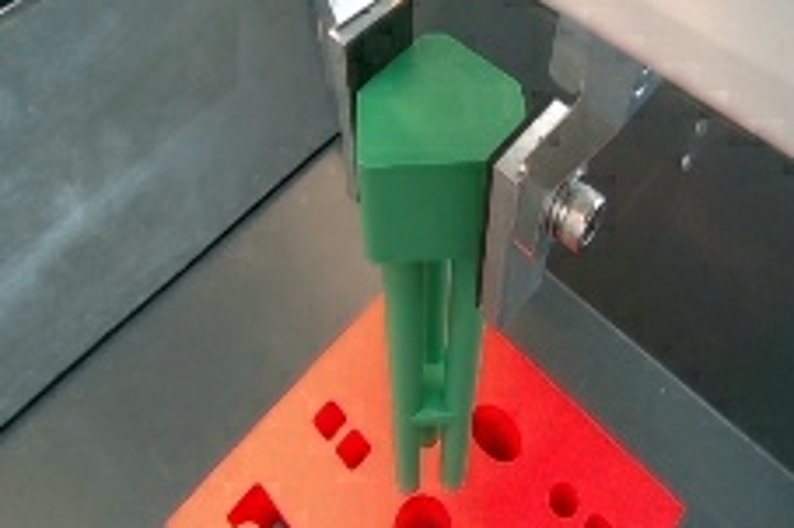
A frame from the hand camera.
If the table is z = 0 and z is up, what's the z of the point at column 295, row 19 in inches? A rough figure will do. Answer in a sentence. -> Its height is 3in.
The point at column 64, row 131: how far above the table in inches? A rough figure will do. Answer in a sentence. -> Its height is 4in.
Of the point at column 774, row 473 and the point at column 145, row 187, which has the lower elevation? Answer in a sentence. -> It's the point at column 774, row 473.
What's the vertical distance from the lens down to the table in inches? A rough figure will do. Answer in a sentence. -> It's 15in up.
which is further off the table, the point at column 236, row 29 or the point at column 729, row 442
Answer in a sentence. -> It's the point at column 236, row 29.
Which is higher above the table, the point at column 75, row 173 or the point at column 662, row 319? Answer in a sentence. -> It's the point at column 75, row 173.
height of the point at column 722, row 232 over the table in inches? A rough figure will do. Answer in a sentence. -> Its height is 4in.
